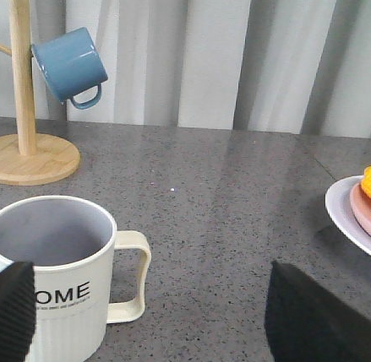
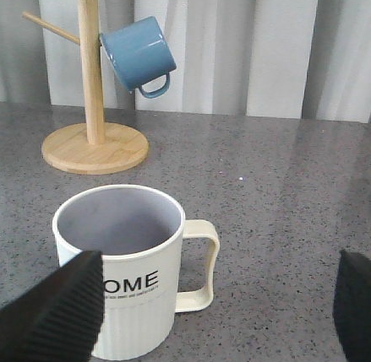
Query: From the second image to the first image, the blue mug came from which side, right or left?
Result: right
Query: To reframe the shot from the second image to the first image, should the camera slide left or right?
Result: right
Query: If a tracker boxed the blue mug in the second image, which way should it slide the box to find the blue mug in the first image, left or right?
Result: left
